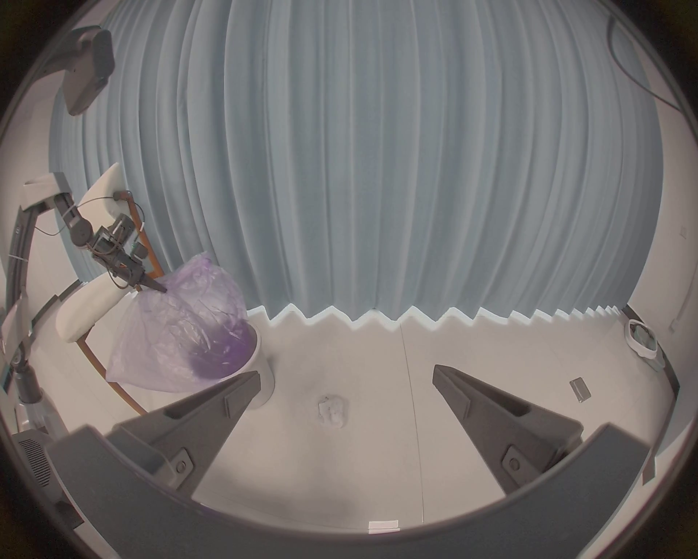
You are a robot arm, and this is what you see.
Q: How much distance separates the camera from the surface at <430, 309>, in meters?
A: 0.791 meters
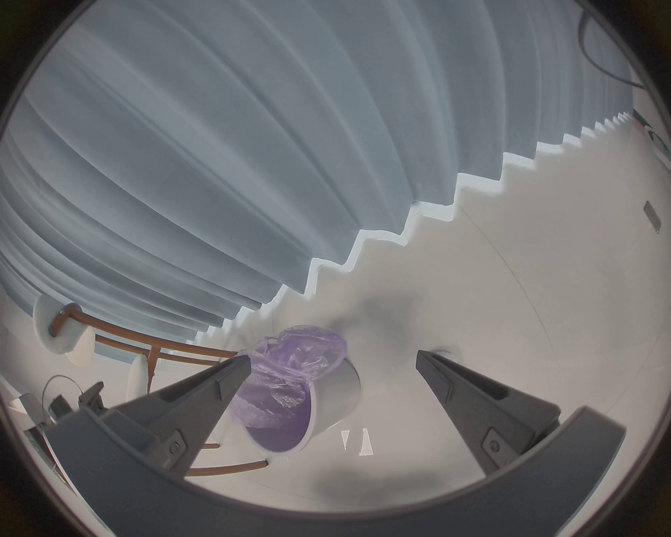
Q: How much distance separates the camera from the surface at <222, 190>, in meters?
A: 0.379 meters
